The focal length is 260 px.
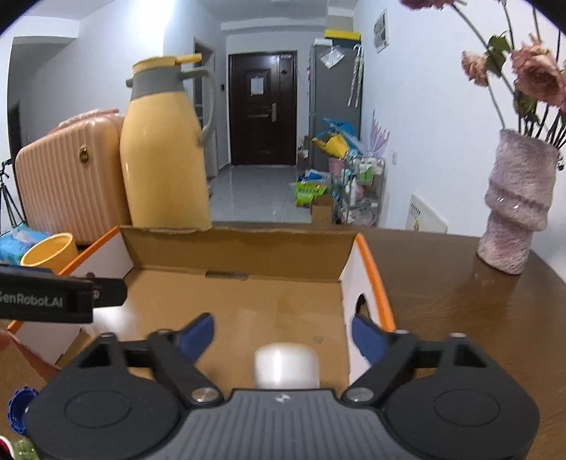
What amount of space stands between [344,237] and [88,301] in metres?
0.262

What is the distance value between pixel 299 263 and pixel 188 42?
3.426 m

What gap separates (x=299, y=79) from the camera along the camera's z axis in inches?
143.99

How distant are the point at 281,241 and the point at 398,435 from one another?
0.278 m

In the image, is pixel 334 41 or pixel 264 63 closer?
pixel 334 41

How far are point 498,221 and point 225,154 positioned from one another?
4.474 meters

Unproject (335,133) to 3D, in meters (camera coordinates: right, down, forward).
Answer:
(0.502, -1.179, 2.322)

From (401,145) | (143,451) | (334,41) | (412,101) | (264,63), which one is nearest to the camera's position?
(143,451)

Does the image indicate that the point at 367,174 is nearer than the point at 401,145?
No

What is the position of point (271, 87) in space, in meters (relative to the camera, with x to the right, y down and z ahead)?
(-0.209, -2.828, 3.774)

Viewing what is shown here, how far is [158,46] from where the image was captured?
5.776ft

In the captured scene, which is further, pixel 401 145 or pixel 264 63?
pixel 264 63

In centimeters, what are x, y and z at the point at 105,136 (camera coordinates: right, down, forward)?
(-28.0, -18.7, 31.3)

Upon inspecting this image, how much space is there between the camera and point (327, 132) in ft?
7.831

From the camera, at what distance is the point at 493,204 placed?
1.101 feet

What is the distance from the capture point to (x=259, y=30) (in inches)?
125.60

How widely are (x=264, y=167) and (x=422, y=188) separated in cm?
367.1

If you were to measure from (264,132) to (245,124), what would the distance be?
371 mm

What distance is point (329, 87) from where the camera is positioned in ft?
7.690

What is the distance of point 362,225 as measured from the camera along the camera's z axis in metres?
1.986

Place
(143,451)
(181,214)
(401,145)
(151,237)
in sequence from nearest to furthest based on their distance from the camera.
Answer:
(143,451) < (151,237) < (181,214) < (401,145)

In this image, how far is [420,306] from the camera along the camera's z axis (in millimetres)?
290

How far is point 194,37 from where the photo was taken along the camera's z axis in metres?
2.328
